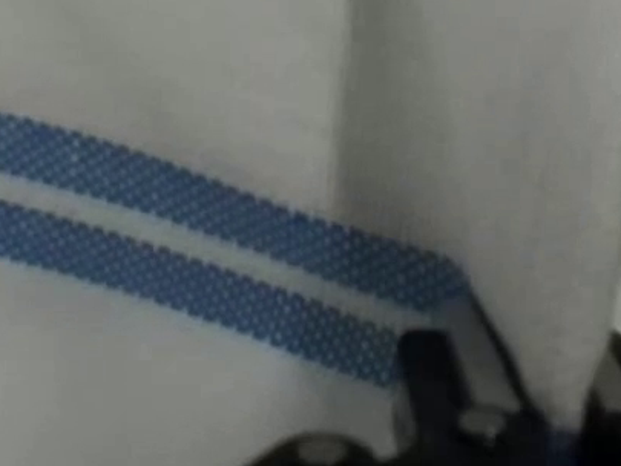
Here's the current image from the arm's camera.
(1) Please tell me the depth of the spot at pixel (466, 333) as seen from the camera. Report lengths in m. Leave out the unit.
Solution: 0.160
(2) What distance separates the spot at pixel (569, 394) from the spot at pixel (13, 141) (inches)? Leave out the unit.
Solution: 4.1
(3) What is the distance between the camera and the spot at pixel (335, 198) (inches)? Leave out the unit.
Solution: 7.2
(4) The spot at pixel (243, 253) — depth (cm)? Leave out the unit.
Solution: 18.5
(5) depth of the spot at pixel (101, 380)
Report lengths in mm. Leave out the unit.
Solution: 189
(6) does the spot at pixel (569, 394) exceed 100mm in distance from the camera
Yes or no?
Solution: yes
